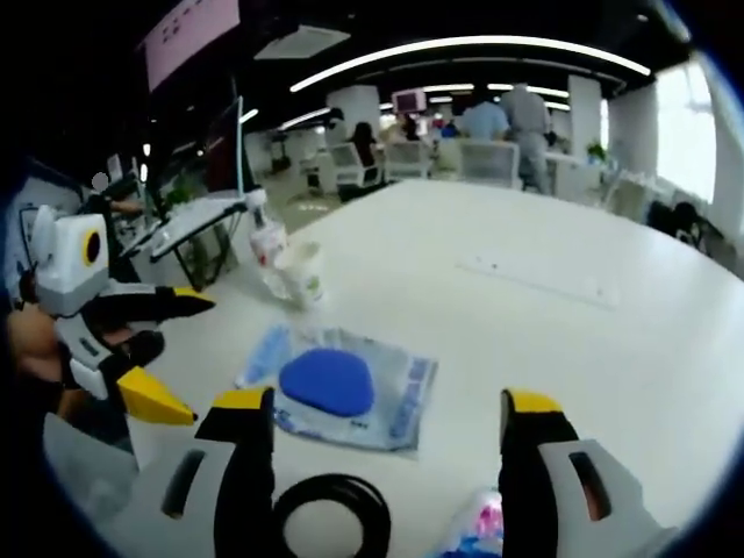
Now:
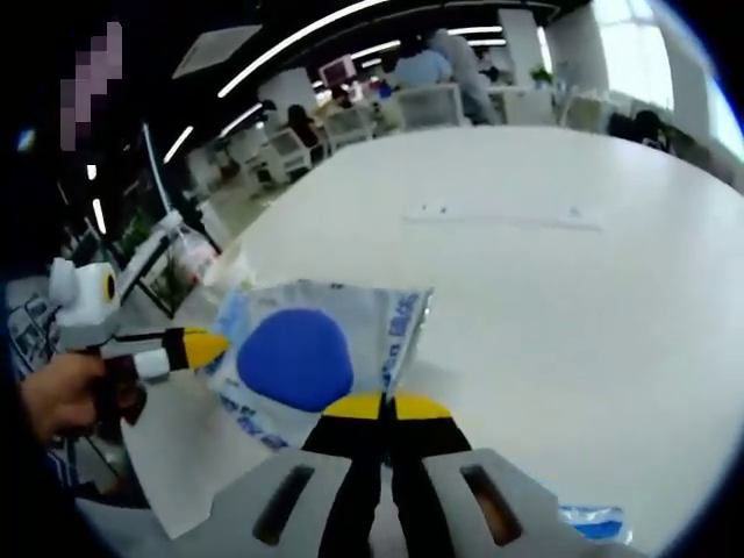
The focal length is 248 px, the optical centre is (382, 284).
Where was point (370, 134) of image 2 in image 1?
[425, 171]
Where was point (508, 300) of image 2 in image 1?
[535, 350]
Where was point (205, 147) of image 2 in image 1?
[263, 133]
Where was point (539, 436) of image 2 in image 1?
hidden
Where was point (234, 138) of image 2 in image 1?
[292, 134]
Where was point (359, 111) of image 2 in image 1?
[421, 146]
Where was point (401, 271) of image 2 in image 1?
[453, 307]
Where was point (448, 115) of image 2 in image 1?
[503, 172]
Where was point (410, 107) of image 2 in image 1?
[471, 157]
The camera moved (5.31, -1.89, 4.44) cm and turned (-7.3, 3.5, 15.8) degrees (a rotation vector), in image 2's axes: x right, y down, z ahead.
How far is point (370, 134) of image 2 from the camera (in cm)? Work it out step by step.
In image 1: (425, 171)
Lens distortion: too large to triangulate
Depth ≈ 223.2 cm
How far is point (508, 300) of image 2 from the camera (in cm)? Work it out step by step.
In image 1: (535, 350)
Lens distortion: too large to triangulate
Depth ≈ 21.1 cm
